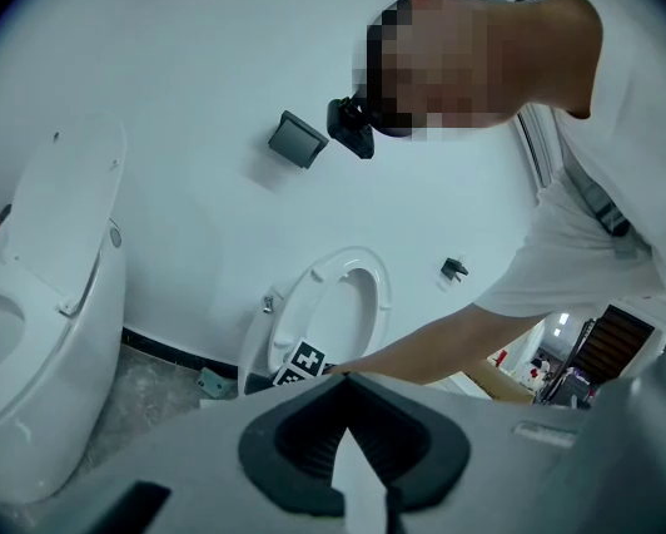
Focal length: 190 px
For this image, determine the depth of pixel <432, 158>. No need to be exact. 85 cm
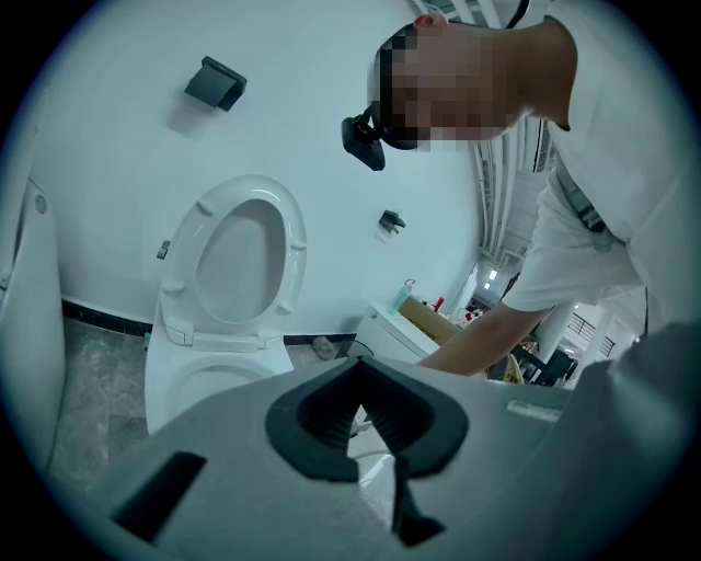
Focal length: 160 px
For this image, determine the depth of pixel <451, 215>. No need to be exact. 170 cm
